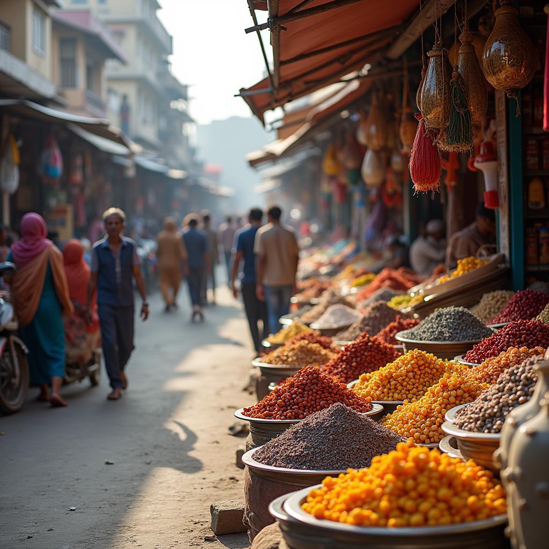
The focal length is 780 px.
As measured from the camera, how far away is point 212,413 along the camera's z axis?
23.1 feet

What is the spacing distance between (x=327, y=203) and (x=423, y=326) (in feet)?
58.7

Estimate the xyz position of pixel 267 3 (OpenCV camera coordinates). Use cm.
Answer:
(-4, -155, 443)

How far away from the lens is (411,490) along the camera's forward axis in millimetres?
2443

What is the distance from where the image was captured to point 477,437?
2723mm

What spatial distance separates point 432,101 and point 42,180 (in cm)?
1212

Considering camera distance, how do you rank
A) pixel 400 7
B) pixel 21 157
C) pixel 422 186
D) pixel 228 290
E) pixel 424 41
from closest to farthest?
1. pixel 422 186
2. pixel 400 7
3. pixel 424 41
4. pixel 21 157
5. pixel 228 290

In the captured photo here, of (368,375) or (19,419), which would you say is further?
(19,419)

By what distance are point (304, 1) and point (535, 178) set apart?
259 centimetres

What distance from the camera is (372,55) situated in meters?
7.22

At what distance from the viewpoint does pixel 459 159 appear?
920cm

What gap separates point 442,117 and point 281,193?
4290 cm

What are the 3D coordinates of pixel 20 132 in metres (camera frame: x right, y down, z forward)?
(-4.75, -2.65, 14.52)

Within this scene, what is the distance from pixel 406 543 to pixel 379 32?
4.89 meters

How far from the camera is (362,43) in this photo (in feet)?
22.3

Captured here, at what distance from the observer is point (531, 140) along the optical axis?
602 centimetres

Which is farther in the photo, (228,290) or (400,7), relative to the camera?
(228,290)

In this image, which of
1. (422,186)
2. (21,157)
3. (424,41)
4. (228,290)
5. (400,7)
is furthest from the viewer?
(228,290)

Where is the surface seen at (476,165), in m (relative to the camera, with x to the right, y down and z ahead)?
(1.65, -0.89, 6.35)

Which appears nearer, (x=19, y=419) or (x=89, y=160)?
(x=19, y=419)

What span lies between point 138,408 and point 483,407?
4.90 meters

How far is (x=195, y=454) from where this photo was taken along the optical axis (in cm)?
570

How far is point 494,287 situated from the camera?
607 centimetres
